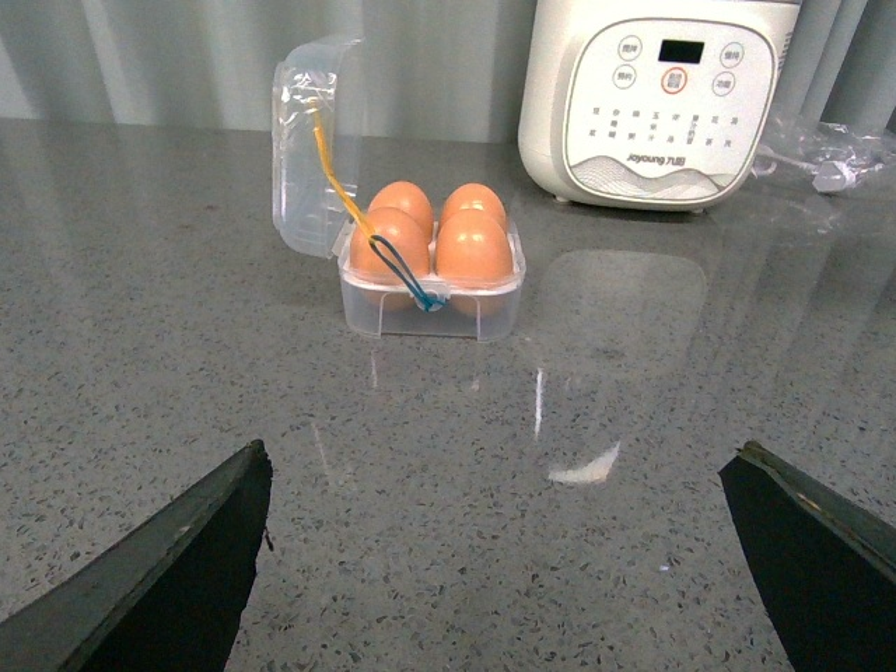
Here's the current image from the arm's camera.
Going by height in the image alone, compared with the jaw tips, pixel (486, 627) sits lower.
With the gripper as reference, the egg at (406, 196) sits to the left.
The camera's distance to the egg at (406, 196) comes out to 31.8 cm.
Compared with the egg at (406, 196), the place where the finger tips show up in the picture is lower.
